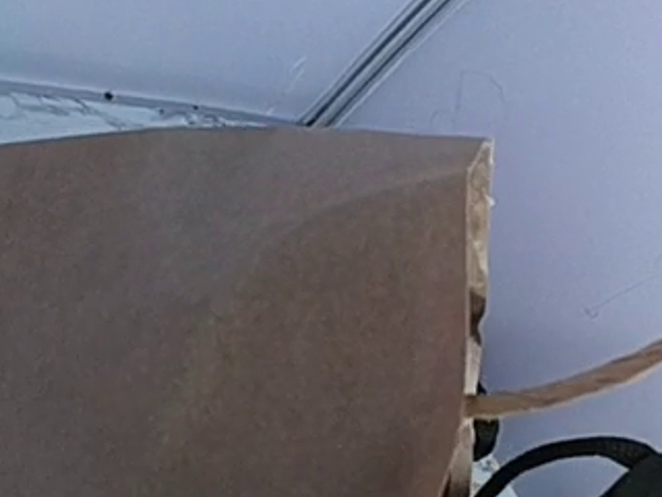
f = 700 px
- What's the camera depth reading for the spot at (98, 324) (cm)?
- Depth: 16.7 centimeters.
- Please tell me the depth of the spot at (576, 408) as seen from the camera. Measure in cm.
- Close to 78.8 centimeters.
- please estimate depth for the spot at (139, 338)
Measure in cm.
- I'd say 15.9 centimeters.
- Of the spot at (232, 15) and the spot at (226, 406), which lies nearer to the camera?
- Looks like the spot at (226, 406).
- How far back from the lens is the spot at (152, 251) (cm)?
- The camera is 17.7 centimeters from the spot at (152, 251).
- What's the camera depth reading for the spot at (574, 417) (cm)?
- It's roughly 79.1 centimeters from the lens.
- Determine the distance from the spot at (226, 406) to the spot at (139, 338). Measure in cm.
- They're about 3.4 centimeters apart.
